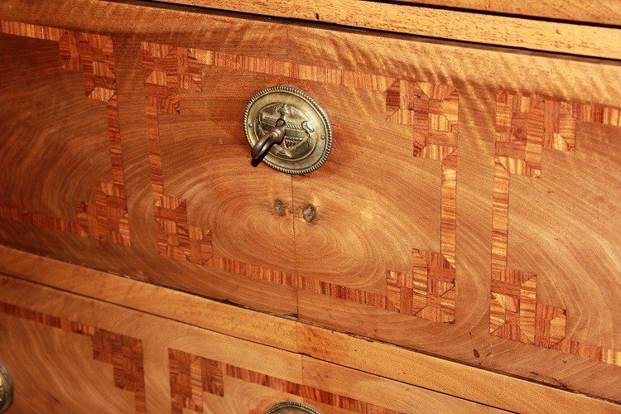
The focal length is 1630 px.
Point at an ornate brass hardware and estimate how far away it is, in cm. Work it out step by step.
Pixel: (287, 130)
Edges: (252, 97), (322, 163)
Apparent size = sqrt((322 - 252)^2 + (163 - 97)^2) = 96 px
Real size: about 5.5 cm
Distance = focal length * real size / apparent size = 1630 * 5.5 / 96 = 93.4 cm
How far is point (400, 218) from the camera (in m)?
0.933
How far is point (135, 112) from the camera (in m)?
0.991
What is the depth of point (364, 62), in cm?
90.1
